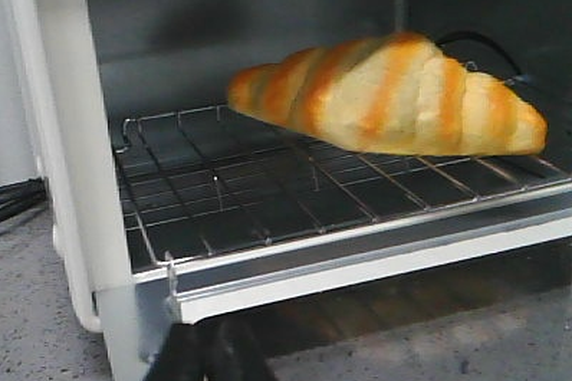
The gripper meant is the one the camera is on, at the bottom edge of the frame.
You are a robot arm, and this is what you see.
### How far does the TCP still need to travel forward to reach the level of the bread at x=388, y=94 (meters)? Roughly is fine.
Roughly 0.22 m

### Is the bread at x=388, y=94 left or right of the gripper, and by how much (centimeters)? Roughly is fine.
Right by 9 cm

